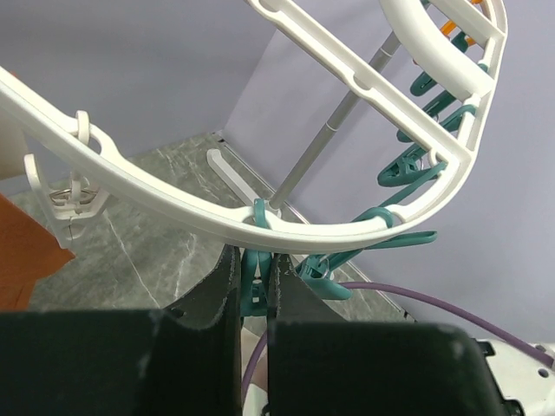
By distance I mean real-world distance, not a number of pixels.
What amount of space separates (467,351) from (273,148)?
2.639ft

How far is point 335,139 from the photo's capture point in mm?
738

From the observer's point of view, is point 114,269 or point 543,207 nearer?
point 114,269

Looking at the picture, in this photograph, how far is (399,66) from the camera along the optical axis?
24.54 inches

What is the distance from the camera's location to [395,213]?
5.72 inches

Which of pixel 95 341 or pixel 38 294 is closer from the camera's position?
pixel 95 341

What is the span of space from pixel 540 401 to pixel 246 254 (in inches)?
10.80

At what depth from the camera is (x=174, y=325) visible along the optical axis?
0.126 ft

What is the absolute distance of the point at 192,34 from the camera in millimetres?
532

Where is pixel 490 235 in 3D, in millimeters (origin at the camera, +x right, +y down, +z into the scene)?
(420, 49, 659)

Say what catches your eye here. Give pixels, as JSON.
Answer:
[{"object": "hanger", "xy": [173, 206]}, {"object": "teal peg", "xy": [254, 279]}]

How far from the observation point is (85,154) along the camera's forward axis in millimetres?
96

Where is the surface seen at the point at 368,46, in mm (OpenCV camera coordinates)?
(173, -308, 634)

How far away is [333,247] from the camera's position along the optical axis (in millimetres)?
125

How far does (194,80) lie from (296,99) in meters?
0.228

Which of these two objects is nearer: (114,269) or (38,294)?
(38,294)

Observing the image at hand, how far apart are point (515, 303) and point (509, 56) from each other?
477 mm

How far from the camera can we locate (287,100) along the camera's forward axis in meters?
0.754
